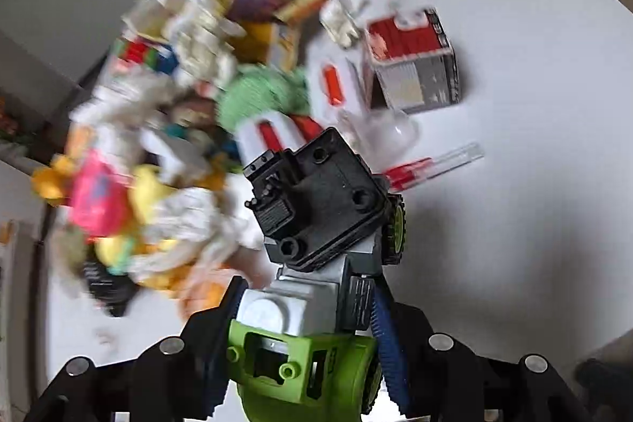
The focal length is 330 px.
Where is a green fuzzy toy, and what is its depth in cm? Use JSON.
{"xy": [261, 88], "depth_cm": 23.3}
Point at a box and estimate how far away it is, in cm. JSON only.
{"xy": [410, 52], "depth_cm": 17.3}
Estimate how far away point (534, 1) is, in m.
0.205
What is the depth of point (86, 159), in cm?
22.6
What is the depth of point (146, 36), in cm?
24.1
